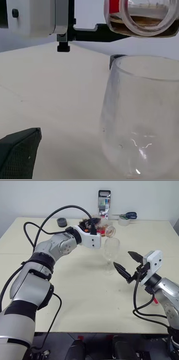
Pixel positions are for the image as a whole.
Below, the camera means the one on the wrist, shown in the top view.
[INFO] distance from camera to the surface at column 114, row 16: 18 centimeters
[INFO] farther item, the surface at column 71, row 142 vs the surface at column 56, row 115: the surface at column 56, row 115
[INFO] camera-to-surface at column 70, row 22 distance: 20 centimeters
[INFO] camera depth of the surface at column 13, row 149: 7 centimeters
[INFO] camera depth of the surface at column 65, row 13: 19 centimeters
